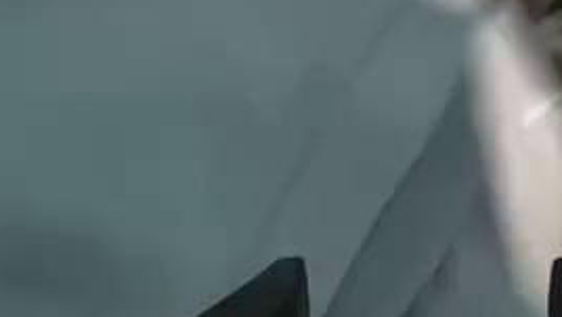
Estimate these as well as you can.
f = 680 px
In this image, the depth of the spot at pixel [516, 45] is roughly 33 centimetres.
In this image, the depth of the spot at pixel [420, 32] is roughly 33 centimetres.
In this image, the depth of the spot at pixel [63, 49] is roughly 30 centimetres.
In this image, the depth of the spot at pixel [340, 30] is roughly 32 centimetres.
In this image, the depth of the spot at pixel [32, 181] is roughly 29 centimetres.
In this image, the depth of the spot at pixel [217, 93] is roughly 31 centimetres.
